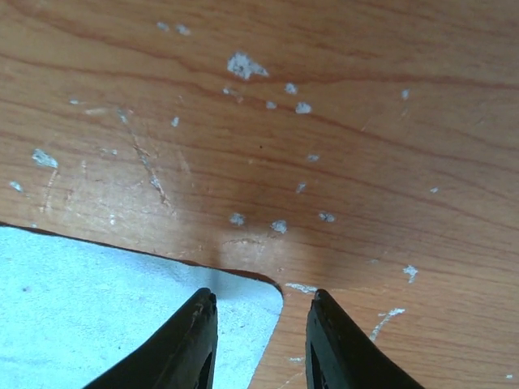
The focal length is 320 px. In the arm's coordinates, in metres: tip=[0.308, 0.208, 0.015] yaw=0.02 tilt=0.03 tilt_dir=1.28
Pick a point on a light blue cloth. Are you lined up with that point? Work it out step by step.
Light blue cloth: at (82, 303)
Where the gripper would land: (264, 286)
Offset right in the picture ≈ -0.060 m
Offset up in the picture ≈ -0.005 m
Picture right, in the arm's axes = (cos(yaw), sin(yaw)) = (cos(0.02), sin(0.02)) = (1.000, 0.020)
Picture up, in the arm's axes = (-sin(yaw), cos(yaw)) = (-0.020, 1.000)
Move = offset right × picture right + offset up × picture up = -0.060 × (1.000, 0.020) + (-0.005) × (-0.020, 1.000) = (-0.060, -0.006) m
New position = tip + move = (0.308, 0.208) + (-0.060, -0.006) = (0.248, 0.202) m
Length of the move = √((-0.060)² + (-0.006)²) = 0.060 m
Lined up (within 0.02 m)? 0.060 ≥ 0.02, so no
